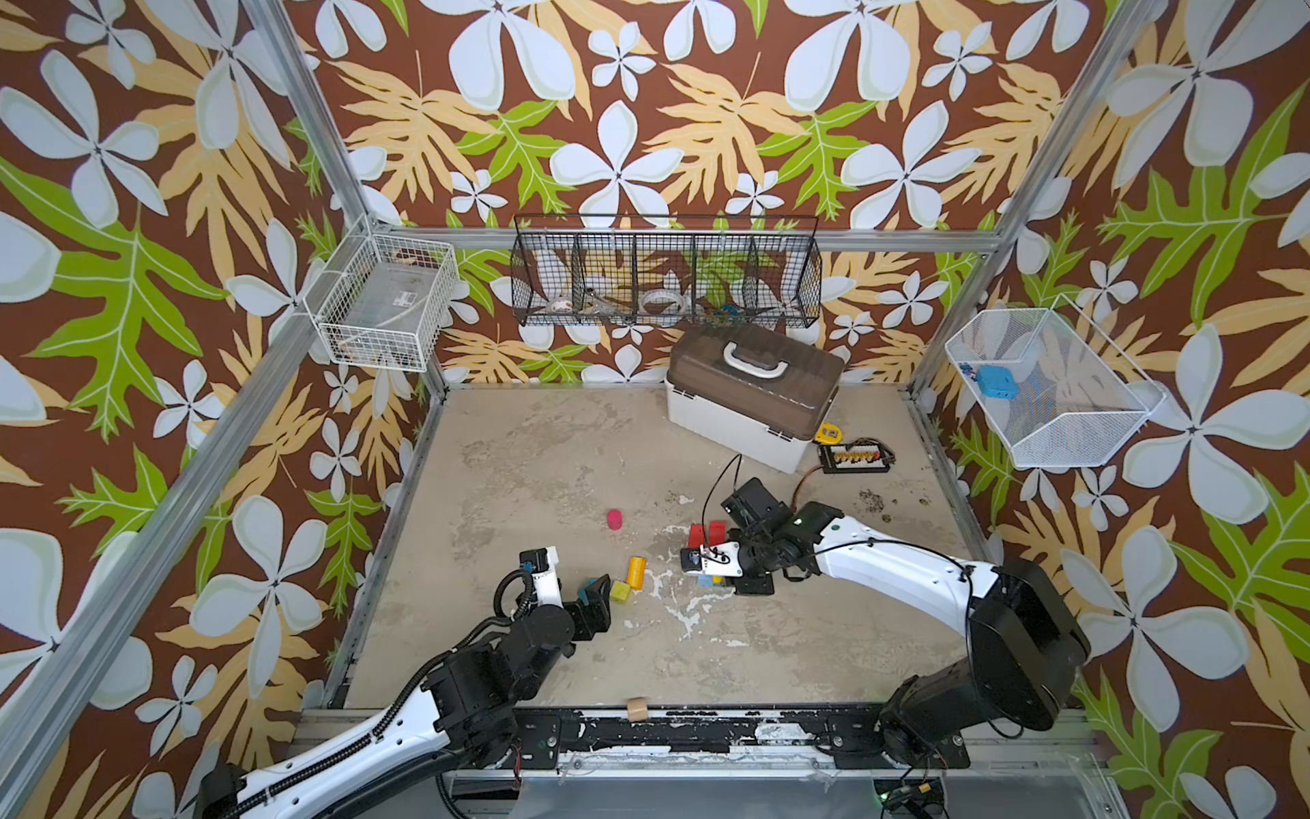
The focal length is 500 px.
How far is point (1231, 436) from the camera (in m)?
0.573
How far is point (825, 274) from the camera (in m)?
1.028
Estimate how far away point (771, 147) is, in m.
0.834
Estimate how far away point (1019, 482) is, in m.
0.915
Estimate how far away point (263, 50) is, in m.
0.713
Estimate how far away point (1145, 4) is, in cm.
68.5
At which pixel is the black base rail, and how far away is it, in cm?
(654, 736), 76.4 cm
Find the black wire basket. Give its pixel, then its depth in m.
(578, 271), 0.990 m
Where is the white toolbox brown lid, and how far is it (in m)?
(753, 388), 0.959 m
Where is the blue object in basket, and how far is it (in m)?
(997, 381), 0.872 m
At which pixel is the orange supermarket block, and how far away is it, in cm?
(638, 566), 92.6 cm
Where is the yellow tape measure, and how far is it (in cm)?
(827, 434), 111.2 cm
